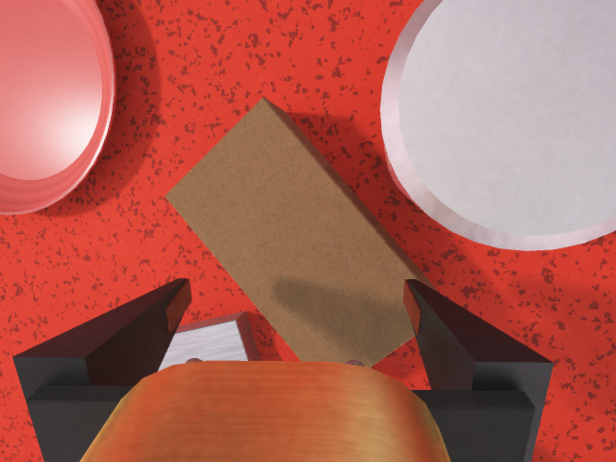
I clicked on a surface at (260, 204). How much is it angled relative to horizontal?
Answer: 0 deg.
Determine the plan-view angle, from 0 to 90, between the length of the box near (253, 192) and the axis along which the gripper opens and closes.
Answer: 49 deg.
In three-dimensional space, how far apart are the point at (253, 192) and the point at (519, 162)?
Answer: 0.122 m.
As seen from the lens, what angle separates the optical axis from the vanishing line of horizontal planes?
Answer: 76 deg.
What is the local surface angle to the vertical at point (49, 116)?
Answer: 90 deg.
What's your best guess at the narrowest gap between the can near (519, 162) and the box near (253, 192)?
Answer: 0.019 m.
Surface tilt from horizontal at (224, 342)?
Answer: 0 deg.
